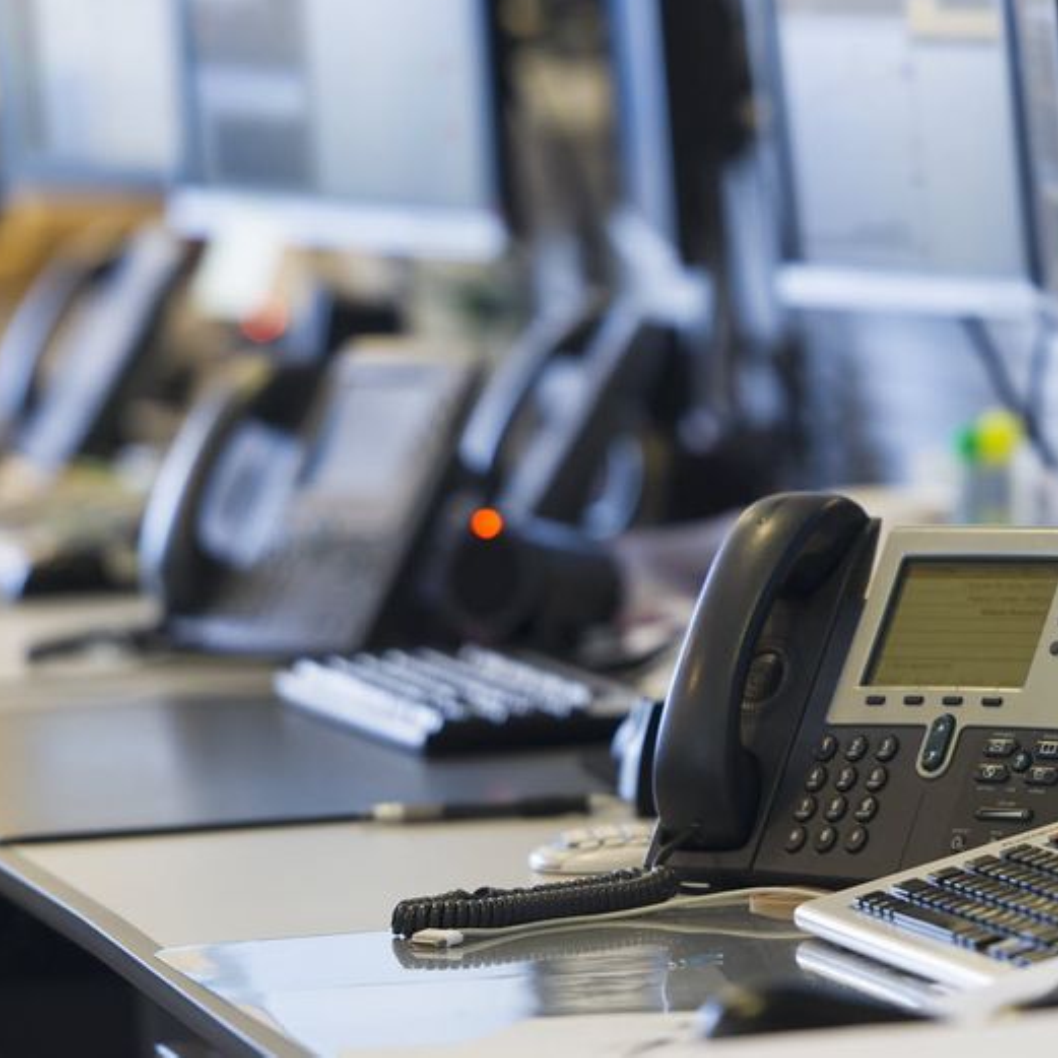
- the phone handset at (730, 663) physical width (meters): 0.05
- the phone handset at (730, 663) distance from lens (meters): 2.47
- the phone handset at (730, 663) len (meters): 0.20
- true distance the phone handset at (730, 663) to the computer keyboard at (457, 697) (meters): 0.57
